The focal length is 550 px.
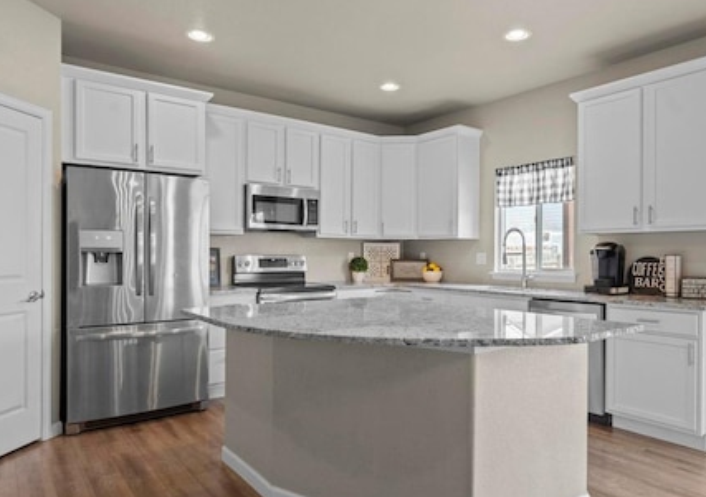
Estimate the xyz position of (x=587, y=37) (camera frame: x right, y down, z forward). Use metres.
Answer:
(1.60, -1.43, 3.70)

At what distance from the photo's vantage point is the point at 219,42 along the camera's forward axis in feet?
13.3

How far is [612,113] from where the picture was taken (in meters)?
3.87

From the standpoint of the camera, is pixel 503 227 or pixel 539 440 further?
pixel 503 227

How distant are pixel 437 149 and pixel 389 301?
2.72 m

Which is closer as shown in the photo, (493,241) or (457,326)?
(457,326)

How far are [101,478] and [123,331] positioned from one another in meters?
1.15

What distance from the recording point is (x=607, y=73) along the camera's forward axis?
4244 millimetres

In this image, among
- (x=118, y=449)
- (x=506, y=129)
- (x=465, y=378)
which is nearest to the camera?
(x=465, y=378)

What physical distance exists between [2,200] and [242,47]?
72.8 inches

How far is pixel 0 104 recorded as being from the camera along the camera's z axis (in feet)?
10.9

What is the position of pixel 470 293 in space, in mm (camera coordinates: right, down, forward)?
(1004, 381, 4599)

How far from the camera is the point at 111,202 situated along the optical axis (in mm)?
3808

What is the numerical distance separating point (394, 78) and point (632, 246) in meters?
2.37

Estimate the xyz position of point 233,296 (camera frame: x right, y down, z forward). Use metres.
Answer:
(-0.94, 0.39, 4.53)

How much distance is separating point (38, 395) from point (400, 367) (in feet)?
8.52

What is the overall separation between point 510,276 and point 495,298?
747 millimetres

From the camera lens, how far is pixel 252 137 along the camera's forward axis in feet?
16.1

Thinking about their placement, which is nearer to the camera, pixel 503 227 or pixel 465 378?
pixel 465 378

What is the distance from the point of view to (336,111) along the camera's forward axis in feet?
19.3

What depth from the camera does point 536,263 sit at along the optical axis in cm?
485

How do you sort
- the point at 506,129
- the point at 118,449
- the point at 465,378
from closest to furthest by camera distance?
the point at 465,378, the point at 118,449, the point at 506,129

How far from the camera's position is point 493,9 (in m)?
3.37
